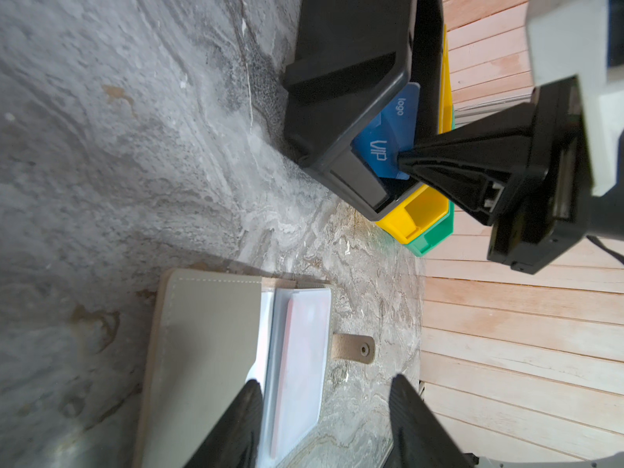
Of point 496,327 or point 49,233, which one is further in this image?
point 496,327

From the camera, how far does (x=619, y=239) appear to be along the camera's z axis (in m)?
0.140

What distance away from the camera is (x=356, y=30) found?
0.491ft

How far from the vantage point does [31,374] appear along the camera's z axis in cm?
7.8

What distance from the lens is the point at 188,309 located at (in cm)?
10.8

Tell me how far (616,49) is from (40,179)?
0.595ft

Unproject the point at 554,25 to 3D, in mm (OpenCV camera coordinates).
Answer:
(78, -63, 82)

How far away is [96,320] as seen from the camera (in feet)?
0.298

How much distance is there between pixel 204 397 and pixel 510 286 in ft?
2.581

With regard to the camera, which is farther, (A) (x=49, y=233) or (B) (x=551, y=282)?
(B) (x=551, y=282)

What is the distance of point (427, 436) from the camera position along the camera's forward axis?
0.206ft

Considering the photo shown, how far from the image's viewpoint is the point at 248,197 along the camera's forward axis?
0.148m

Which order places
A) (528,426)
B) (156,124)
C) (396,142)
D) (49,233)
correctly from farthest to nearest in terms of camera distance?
(528,426)
(396,142)
(156,124)
(49,233)

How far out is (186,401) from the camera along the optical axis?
0.352 ft

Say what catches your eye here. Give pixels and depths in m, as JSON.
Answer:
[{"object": "black bin", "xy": [348, 61], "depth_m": 0.141}]

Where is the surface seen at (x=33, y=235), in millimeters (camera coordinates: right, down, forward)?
(-79, 1, 79)

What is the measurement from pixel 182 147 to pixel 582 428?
908 mm

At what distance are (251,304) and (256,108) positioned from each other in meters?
0.101
